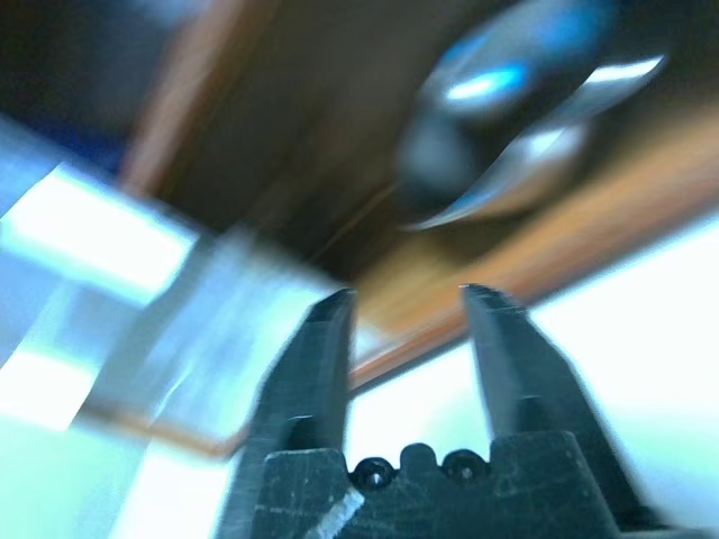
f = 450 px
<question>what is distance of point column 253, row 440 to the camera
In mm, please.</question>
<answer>Roughly 70 millimeters from the viewpoint.</answer>
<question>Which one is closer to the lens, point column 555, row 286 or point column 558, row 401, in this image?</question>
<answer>Pretty sure it's point column 558, row 401.</answer>
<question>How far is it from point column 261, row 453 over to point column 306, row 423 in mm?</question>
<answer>Best guess: 8 millimeters.</answer>
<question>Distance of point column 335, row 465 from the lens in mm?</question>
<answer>Close to 62 millimeters.</answer>
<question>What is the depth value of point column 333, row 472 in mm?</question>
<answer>Maybe 62 millimeters.</answer>
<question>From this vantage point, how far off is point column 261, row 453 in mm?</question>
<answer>Estimated at 68 millimeters.</answer>
